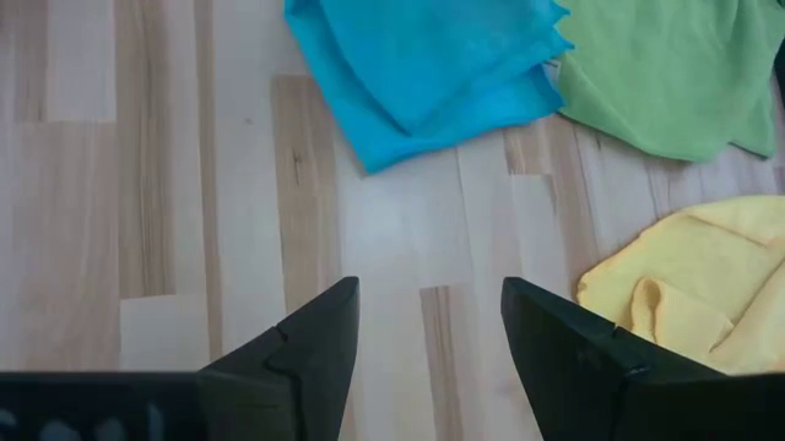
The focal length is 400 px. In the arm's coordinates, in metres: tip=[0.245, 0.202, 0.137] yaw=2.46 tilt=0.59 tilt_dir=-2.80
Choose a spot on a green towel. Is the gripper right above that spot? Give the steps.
Green towel: at (666, 69)
Where the gripper would land: (332, 284)
Gap right in the image ≈ 0.332 m
Gap up in the image ≈ 0.213 m
Image right, in the arm's axes = (cos(yaw), sin(yaw)) = (cos(2.46), sin(2.46)) = (-0.777, 0.630)
Image up, in the arm's axes = (-sin(yaw), cos(yaw)) = (-0.630, -0.777)
Move = gap right × image right + gap up × image up = 0.332 × (-0.777, 0.630) + 0.213 × (-0.630, -0.777) = (-0.392, 0.044) m
Goal = tip + move = (0.245, 0.202) + (-0.392, 0.044) = (-0.147, 0.246) m
Length of the move = √((-0.392)² + 0.044²) = 0.394 m
Lined up (within 0.02 m)? 0.394 ≥ 0.02, so no
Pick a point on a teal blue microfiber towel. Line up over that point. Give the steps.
Teal blue microfiber towel: at (426, 65)
Where the gripper would land: (332, 284)
Gap right in the image ≈ 0.062 m
Gap up in the image ≈ 0.156 m
Image right, in the arm's axes = (cos(yaw), sin(yaw)) = (cos(2.46), sin(2.46)) = (-0.777, 0.630)
Image up, in the arm's axes = (-sin(yaw), cos(yaw)) = (-0.630, -0.777)
Move = gap right × image right + gap up × image up = 0.062 × (-0.777, 0.630) + 0.156 × (-0.630, -0.777) = (-0.146, -0.082) m
Goal = tip + move = (0.245, 0.202) + (-0.146, -0.082) = (0.099, 0.120) m
Length of the move = √((-0.146)² + (-0.082)²) = 0.167 m
Lined up before moving (within 0.02 m)? 0.167 ≥ 0.02, so no
